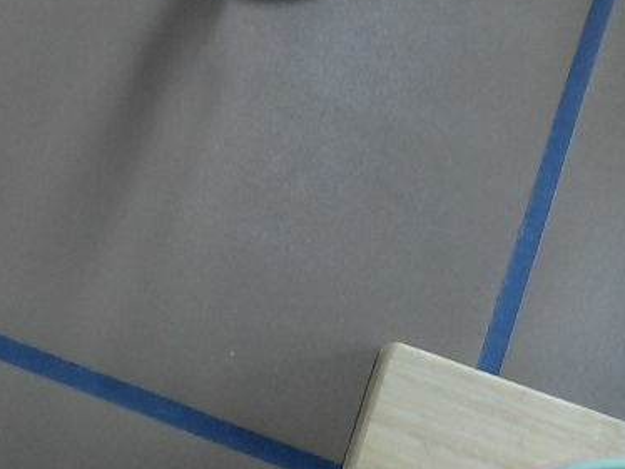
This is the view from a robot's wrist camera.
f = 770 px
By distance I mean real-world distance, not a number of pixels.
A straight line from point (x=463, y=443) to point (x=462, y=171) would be 12 cm long.
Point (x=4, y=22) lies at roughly 35 cm from the camera.
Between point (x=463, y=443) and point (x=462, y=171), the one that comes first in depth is point (x=463, y=443).
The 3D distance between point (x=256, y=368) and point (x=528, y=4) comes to 22 cm.
